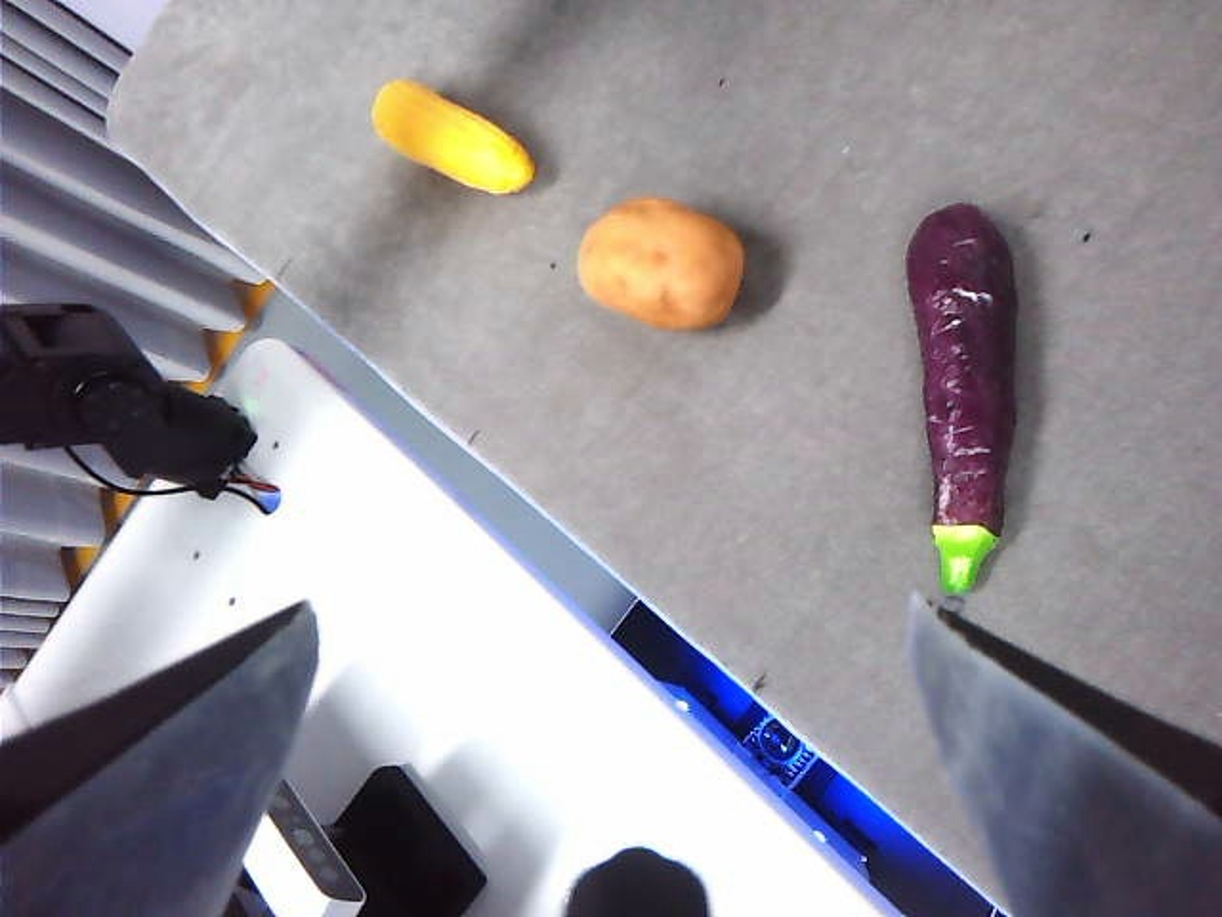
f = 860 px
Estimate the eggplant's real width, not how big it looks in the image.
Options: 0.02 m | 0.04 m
0.04 m
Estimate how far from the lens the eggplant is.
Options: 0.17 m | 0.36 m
0.36 m
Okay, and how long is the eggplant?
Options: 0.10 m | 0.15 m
0.15 m
